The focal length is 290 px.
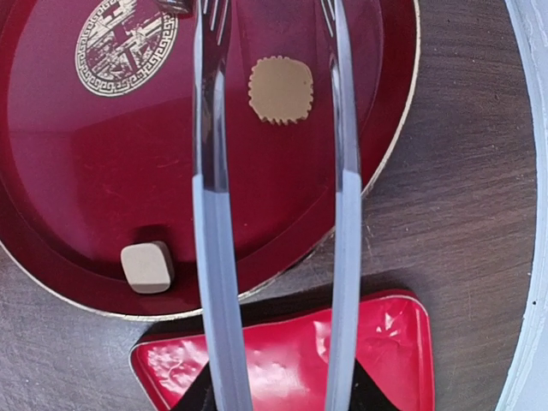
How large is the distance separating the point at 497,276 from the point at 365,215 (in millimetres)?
101

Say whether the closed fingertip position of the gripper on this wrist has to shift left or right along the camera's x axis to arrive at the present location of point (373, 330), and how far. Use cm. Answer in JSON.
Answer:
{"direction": "right", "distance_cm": 5.2}

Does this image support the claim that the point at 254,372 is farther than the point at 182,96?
Yes

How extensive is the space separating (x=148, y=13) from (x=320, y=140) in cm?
11.9

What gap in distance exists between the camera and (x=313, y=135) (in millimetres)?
132

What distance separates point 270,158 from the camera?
0.14 metres

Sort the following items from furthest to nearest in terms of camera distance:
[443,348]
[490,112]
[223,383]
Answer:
[443,348]
[490,112]
[223,383]

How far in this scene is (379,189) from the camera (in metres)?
0.14

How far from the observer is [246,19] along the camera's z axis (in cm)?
12.6

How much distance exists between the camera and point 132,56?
130 millimetres

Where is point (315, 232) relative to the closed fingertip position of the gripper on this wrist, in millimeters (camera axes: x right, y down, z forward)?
(14, -42, 28)

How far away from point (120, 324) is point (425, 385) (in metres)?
0.20

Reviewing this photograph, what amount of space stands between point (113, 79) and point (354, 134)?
0.454 feet

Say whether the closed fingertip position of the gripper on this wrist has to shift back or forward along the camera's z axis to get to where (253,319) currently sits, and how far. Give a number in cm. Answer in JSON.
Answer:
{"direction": "forward", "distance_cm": 6.0}

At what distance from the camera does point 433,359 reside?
5.94 inches

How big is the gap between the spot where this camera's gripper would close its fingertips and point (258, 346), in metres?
0.07

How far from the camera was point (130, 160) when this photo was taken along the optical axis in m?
0.14

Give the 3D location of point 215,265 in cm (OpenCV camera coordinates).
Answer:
(-1.4, 1.3, 6.2)

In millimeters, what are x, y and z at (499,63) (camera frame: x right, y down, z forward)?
(130, -82, 122)

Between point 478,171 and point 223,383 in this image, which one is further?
point 478,171

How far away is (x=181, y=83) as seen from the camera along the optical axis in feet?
0.43

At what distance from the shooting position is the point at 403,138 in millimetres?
133

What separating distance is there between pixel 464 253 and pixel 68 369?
0.30 m

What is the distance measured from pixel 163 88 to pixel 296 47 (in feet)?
0.23

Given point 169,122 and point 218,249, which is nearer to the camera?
point 218,249

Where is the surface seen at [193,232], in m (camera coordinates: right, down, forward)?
(-0.043, 0.015, 0.143)

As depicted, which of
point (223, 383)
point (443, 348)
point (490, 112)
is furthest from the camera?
point (443, 348)
